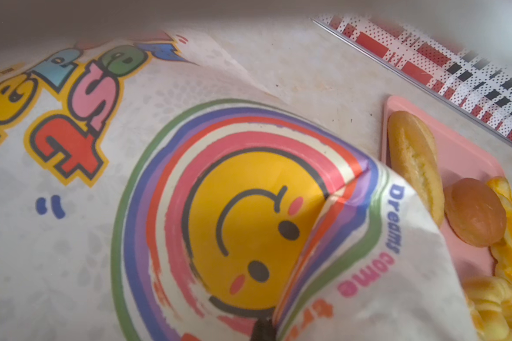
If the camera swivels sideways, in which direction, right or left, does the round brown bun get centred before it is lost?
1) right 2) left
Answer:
1
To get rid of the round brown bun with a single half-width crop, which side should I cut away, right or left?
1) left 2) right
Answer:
2
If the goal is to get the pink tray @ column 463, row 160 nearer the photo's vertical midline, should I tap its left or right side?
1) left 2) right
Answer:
2
